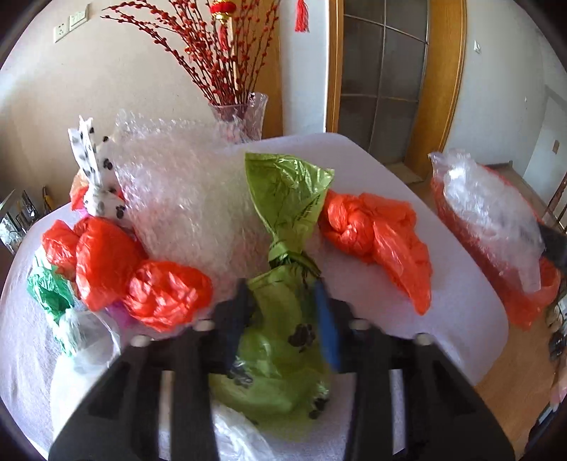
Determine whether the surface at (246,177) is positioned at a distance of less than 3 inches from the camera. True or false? false
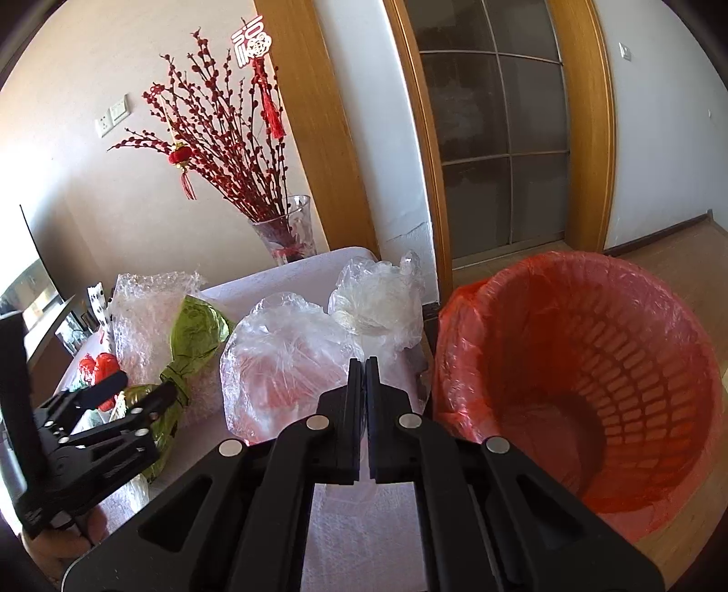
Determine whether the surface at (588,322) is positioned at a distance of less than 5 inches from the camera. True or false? false
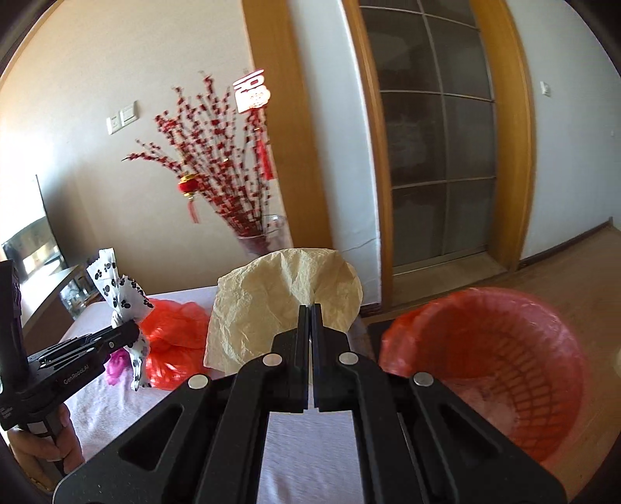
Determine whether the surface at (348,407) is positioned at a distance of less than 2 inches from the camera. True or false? false
